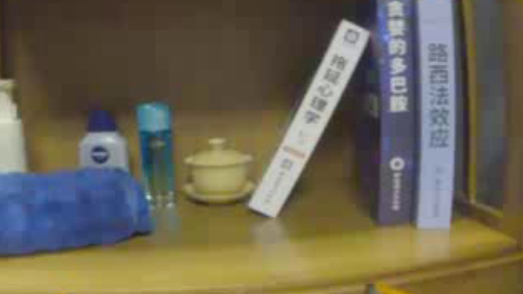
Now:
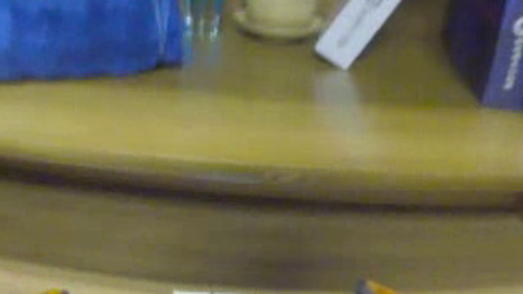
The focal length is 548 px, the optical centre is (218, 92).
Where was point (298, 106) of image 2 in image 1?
[243, 248]
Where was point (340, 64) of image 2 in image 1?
[269, 214]
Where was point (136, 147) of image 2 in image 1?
[134, 289]
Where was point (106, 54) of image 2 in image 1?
[96, 230]
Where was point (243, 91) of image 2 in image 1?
[200, 243]
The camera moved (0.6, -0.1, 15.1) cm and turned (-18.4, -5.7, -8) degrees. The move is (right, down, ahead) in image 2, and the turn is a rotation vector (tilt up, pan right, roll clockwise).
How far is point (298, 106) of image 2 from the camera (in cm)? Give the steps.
Match in image 1: (243, 248)
Lens distortion: too large to triangulate
Estimated depth ≈ 37.6 cm
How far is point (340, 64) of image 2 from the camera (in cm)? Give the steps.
Match in image 1: (269, 214)
Lens distortion: too large to triangulate
Estimated depth ≈ 47.0 cm
